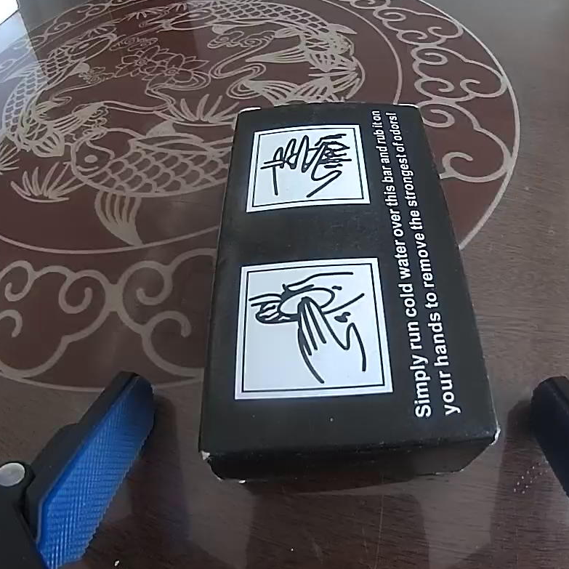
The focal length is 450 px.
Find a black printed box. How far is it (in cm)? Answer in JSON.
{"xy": [346, 349], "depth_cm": 8.5}
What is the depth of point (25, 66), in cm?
22.9
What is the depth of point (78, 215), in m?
0.15
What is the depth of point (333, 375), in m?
0.08
